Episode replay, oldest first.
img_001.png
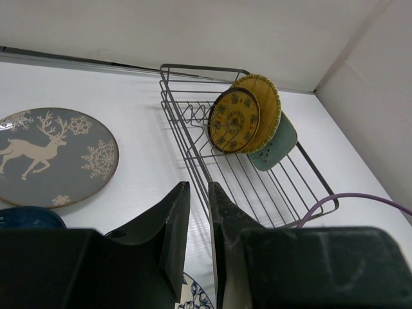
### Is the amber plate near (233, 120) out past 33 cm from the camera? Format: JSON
{"result": true}

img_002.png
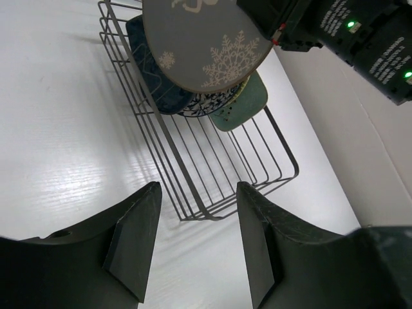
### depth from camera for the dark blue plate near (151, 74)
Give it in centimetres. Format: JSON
{"result_cm": 42.6}

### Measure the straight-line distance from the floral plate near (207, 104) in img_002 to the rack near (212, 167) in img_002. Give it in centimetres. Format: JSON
{"result_cm": 13.4}

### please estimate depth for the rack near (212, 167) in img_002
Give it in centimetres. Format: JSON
{"result_cm": 49.6}

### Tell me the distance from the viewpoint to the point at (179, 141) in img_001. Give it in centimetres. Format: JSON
{"result_cm": 57.0}

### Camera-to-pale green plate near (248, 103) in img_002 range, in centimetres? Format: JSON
{"result_cm": 45.6}

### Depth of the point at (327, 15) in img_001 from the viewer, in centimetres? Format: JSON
{"result_cm": 74.3}

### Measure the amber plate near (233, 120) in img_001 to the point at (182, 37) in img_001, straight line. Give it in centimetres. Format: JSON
{"result_cm": 27.6}

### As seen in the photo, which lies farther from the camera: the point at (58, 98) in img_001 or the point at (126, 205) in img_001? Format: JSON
{"result": "point at (58, 98) in img_001"}

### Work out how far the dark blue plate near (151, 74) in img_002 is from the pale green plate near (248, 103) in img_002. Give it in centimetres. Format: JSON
{"result_cm": 17.6}

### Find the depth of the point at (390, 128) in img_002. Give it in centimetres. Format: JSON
{"result_cm": 70.6}

